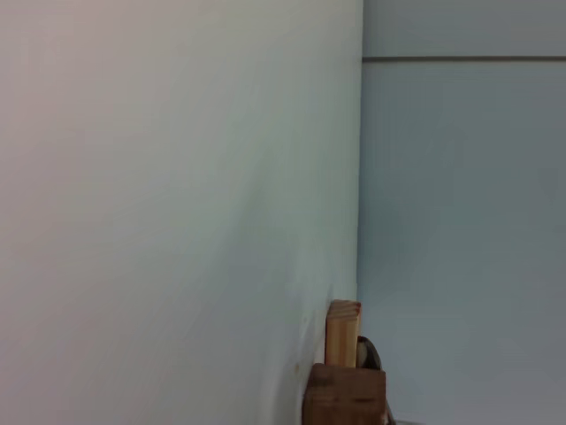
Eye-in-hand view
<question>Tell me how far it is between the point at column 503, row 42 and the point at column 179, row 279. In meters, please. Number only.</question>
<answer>0.395</answer>
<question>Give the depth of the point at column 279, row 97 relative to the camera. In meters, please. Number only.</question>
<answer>0.139</answer>
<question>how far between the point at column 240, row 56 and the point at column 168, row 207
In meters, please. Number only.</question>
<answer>0.042</answer>
